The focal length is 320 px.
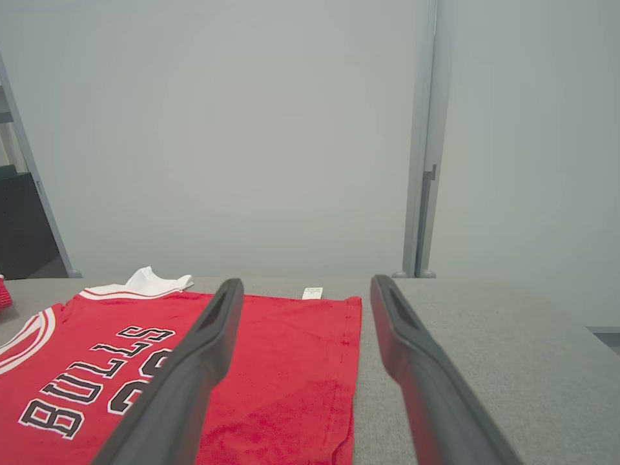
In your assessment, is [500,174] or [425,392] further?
[500,174]

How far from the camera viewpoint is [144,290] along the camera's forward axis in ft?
1.55

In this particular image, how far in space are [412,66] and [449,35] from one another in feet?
0.28

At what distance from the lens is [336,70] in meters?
0.69

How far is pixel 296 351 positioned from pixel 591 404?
27.4 centimetres

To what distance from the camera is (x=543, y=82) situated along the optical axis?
667 mm

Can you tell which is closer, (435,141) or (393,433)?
(393,433)

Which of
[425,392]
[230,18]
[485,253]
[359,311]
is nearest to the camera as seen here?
[425,392]

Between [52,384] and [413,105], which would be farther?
[413,105]

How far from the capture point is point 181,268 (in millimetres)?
879

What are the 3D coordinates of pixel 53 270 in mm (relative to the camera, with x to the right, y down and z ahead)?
(-1428, 212, 1709)

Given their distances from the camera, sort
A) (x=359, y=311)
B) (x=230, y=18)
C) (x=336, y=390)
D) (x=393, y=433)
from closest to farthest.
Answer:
(x=393, y=433) < (x=336, y=390) < (x=359, y=311) < (x=230, y=18)

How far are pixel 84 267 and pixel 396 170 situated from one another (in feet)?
3.00

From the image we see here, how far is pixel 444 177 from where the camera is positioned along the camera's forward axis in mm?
742

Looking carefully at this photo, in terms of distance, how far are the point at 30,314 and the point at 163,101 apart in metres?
0.52

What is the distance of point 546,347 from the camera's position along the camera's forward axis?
1.135 ft

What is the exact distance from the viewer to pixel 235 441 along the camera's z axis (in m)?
0.23

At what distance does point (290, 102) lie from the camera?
719 millimetres

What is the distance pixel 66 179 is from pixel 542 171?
116.1 cm

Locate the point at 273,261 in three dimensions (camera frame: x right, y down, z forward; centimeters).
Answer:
(-9.8, 7.8, 84.5)

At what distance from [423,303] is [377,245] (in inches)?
14.82

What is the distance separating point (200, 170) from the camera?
78.6cm

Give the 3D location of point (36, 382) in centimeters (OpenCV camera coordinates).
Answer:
(-27.1, 14.7, 29.1)
